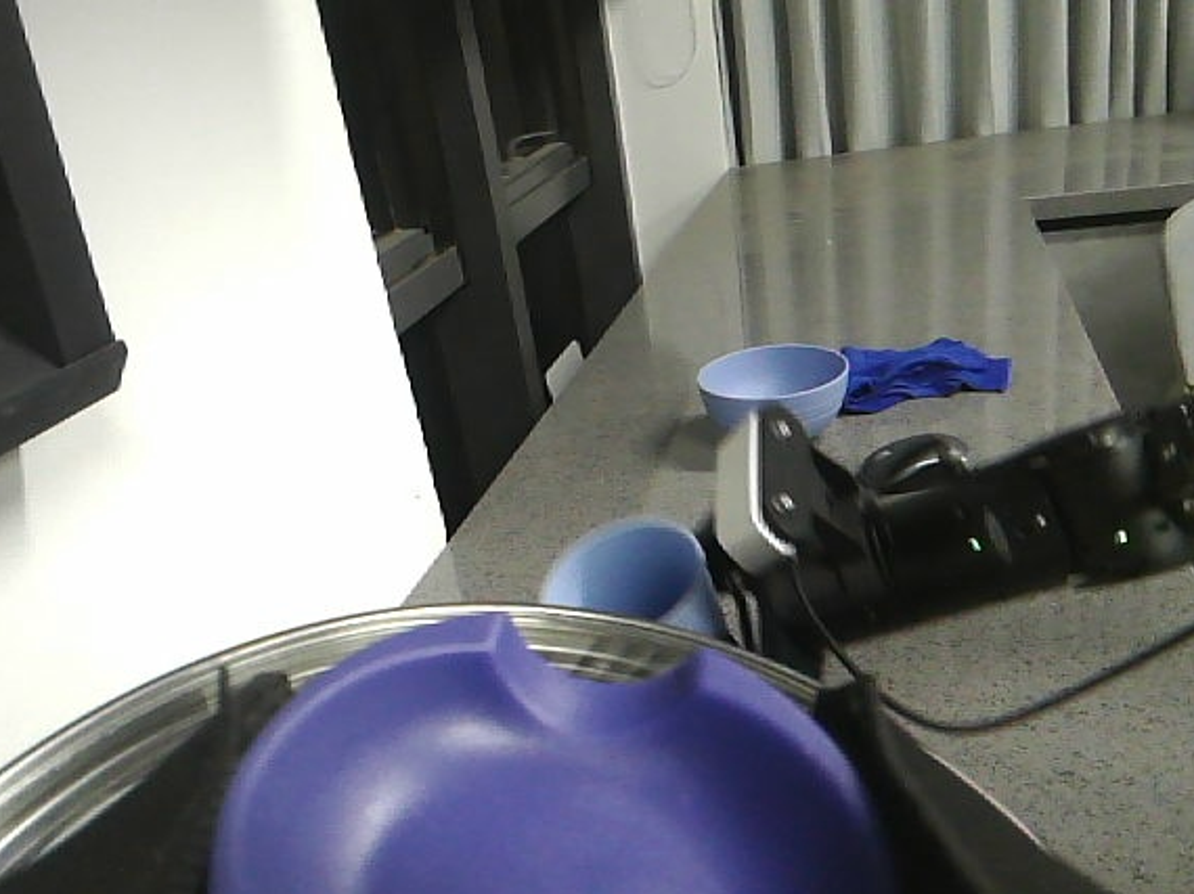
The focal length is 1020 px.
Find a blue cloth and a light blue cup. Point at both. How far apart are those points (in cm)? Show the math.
Blue cloth: pixel (926, 373), depth ≈ 105.5 cm
Light blue cup: pixel (625, 574), depth ≈ 53.6 cm
Difference across the image ≈ 37.1 cm
Depth difference = 105.5 - 53.6 = 51.9 cm
Distance = √(difference across the image² + depth difference²) = √(37.1² + 51.9²) = 63.8 cm
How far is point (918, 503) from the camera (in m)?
0.441
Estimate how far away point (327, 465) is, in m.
0.750
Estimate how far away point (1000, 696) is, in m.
0.634
